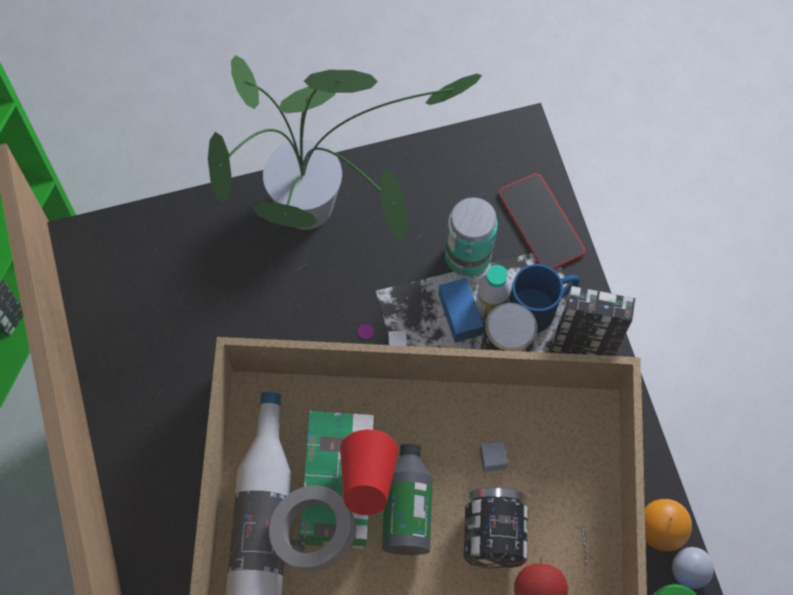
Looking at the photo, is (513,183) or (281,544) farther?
(513,183)

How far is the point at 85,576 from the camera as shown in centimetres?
159.9

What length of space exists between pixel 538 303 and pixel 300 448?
1.399 feet

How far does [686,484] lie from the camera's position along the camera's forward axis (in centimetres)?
276.3

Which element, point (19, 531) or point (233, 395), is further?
point (19, 531)

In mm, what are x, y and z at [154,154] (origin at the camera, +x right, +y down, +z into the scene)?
(-568, -335, 3046)

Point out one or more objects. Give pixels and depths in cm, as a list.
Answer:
- cube (493, 456): 186.4 cm
- bottle (408, 506): 180.2 cm

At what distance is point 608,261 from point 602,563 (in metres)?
1.220

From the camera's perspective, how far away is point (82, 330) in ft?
6.461

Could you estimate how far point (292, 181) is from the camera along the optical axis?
1949 mm

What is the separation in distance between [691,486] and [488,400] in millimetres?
995

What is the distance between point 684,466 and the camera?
277.7 cm

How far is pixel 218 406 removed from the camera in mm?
1814

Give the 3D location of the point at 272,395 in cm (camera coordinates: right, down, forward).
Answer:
(-18.0, 14.1, 187.6)

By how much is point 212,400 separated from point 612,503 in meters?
0.593

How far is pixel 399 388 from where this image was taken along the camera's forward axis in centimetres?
193.7

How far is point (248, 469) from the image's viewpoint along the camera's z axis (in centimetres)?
181.5

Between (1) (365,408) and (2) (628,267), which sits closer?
(1) (365,408)
